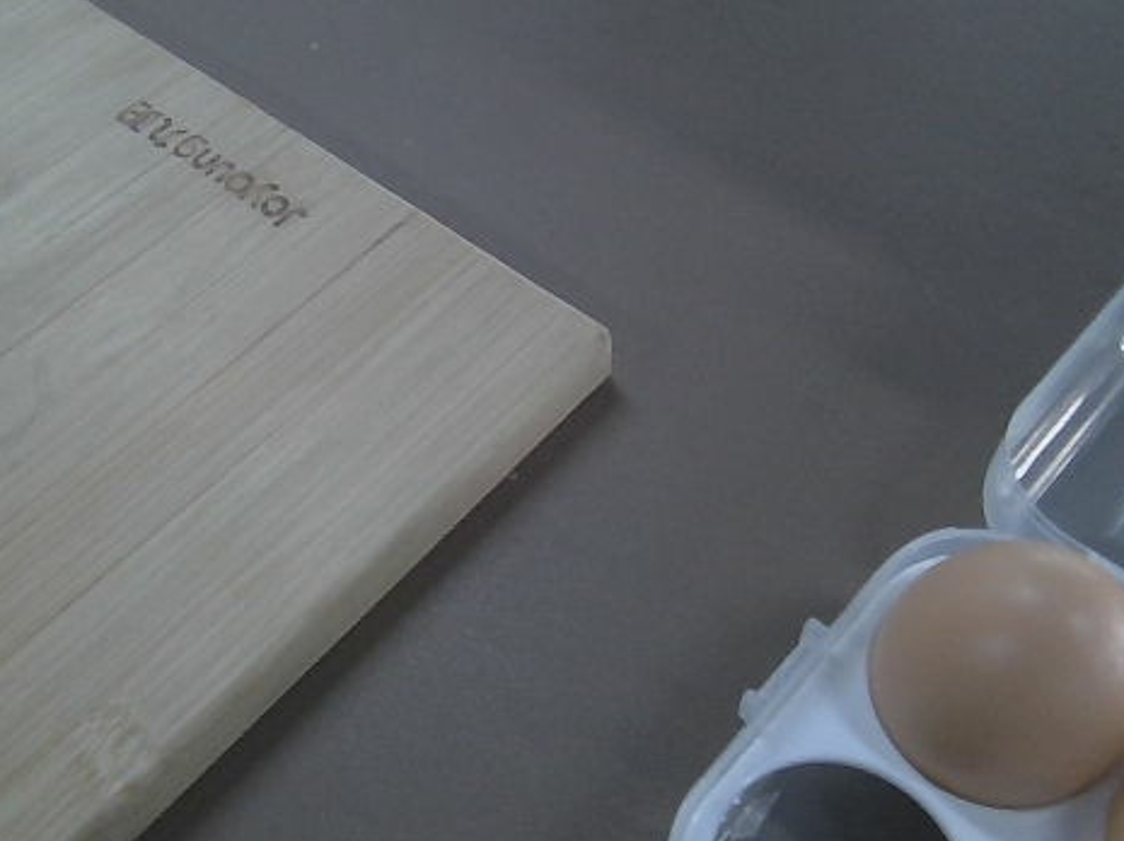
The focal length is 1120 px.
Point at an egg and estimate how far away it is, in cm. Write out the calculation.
Location: (1009, 665)
Endpoints: (919, 769), (1112, 576)
Size in the image = √((1112 - 919)² + (769 - 576)²) = 273 px
True size ≈ 4.5 cm
Depth = focal length × true size / size in the image = 1120 × 4.5 / 273 = 18.5 cm
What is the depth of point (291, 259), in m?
0.28
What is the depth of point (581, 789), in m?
0.23
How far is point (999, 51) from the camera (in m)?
0.34
